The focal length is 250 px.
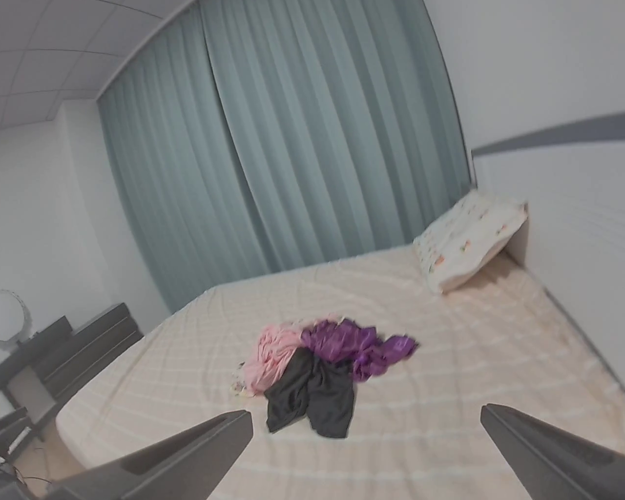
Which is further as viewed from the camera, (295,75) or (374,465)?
(295,75)

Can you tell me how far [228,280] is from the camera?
2397 mm

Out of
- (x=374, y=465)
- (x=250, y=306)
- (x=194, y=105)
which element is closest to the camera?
(x=374, y=465)

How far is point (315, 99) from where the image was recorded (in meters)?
1.640

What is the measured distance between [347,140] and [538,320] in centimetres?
153.1

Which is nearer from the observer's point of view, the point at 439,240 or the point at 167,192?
the point at 439,240

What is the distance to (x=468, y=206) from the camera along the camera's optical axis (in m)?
0.994

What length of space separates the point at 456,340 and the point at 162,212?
276.2cm

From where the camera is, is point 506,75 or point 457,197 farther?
point 457,197

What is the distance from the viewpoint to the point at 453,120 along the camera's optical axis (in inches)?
53.67

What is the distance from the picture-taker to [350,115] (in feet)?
5.222

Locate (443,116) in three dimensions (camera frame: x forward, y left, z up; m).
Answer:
(1.388, -0.787, 0.875)

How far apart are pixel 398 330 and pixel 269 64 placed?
6.452ft

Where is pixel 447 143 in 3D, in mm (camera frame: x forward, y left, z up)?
(1437, -838, 715)

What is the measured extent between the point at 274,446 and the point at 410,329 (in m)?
0.453

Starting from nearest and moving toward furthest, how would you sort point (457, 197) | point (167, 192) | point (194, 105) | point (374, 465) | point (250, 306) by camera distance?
point (374, 465), point (250, 306), point (457, 197), point (194, 105), point (167, 192)

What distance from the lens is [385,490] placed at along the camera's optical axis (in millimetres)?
263

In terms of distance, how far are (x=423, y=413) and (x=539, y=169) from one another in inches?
25.28

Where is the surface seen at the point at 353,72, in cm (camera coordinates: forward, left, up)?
(150.1, -22.2, 118.2)

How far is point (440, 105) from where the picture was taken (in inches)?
54.03

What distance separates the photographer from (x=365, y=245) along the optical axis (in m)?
1.809

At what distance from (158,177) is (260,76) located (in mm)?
1374

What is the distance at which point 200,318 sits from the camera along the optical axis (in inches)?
55.01
